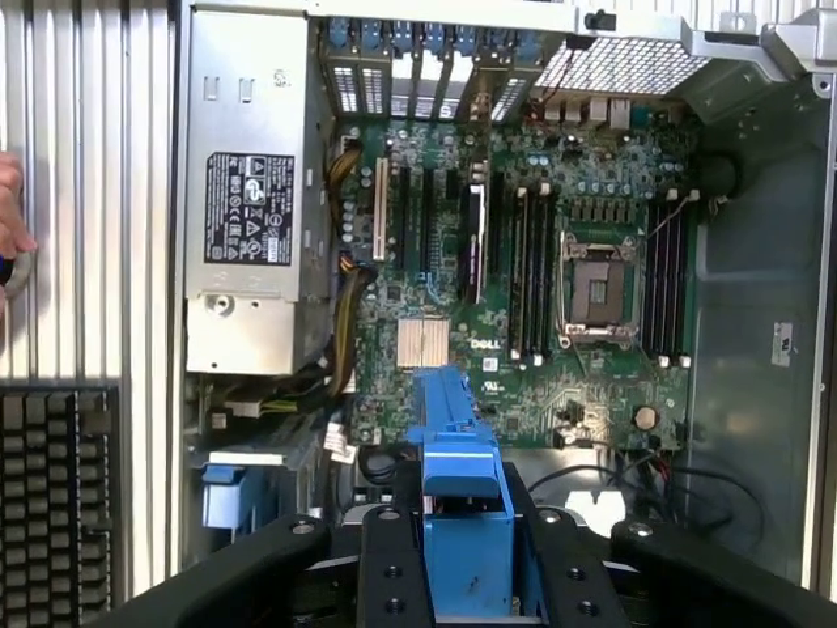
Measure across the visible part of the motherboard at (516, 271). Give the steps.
True span ≈ 28.6 cm
Edge pixels: (514, 446), (519, 127)
Span in the image = √((519 − 514)² + (446 − 127)²) = 319 px
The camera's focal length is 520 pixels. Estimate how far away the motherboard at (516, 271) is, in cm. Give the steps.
Distance = focal length × true span ÷ span in the image = 520 × 28.6 ÷ 319 = 46.6 cm
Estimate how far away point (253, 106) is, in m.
0.297
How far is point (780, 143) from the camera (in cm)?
36.4
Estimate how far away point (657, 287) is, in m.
0.467
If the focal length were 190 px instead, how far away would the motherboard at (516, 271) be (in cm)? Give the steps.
Distance = focal length × true span ÷ span in the image = 190 × 28.6 ÷ 319 = 17.0 cm
